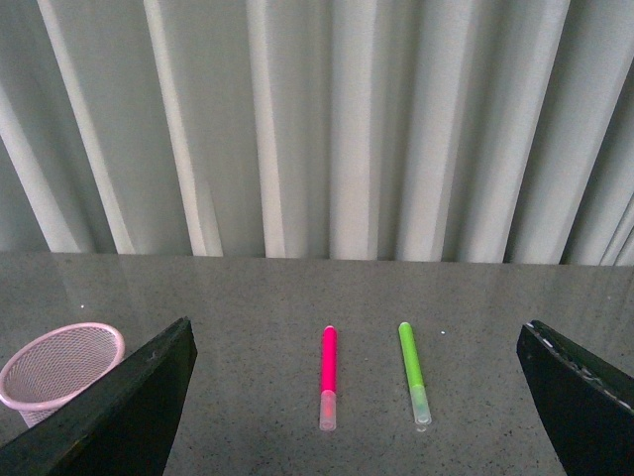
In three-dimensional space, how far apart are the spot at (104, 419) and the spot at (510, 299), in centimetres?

About 57.7 centimetres, straight-line.

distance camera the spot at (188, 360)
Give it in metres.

About 0.097 metres.

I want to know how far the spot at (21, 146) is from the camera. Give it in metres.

The camera is 0.565 metres from the spot at (21, 146).

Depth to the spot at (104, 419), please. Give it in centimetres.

The spot at (104, 419) sits about 6.6 centimetres away.

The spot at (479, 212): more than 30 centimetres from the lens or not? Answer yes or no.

yes

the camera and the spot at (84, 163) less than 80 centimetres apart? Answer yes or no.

yes

